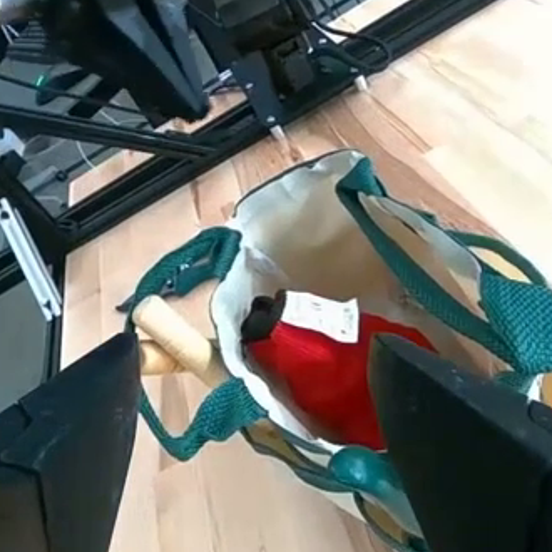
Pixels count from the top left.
With respect to the gripper tips, the lateral displacement of the bag at (x=320, y=236) is 5.4 centimeters to the right.
To be level with the light wooden tool handle at (x=156, y=316), the gripper must still advance 12.2 centimeters.
The left/right displacement of the light wooden tool handle at (x=156, y=316) relative to the tool tip is 3.6 centimeters to the left.
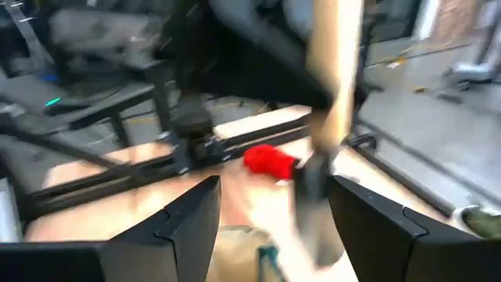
With respect to the gripper tips, the lateral displacement of the wooden handle at (x=334, y=43) is 1.8 centimeters to the right.
